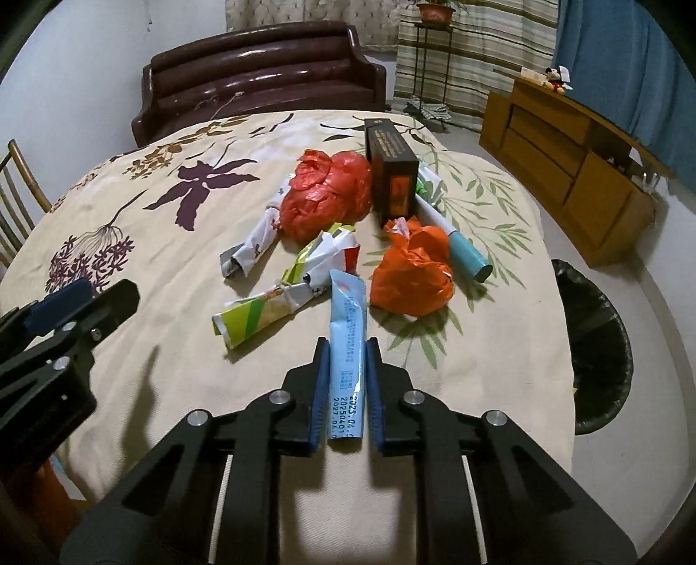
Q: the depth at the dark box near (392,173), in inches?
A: 5.9
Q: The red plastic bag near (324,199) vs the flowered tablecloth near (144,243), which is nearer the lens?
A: red plastic bag
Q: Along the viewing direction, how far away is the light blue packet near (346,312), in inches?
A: 4.9
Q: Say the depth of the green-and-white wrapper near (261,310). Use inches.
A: 4.9
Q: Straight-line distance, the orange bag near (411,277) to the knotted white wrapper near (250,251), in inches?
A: 3.5
